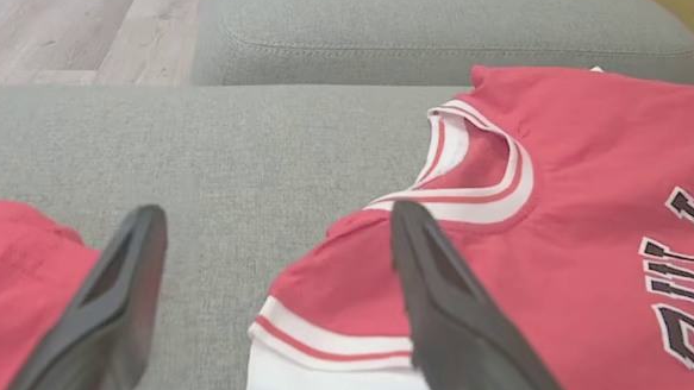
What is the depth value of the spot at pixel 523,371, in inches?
2.8 inches.
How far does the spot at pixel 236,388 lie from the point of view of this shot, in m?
0.210 metres.
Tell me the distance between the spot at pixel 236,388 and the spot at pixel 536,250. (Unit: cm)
14.4 centimetres.
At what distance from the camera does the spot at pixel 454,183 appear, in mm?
300 millimetres.
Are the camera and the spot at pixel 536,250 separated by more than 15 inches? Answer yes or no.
No.
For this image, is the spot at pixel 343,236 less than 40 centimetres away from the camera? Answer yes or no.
Yes.
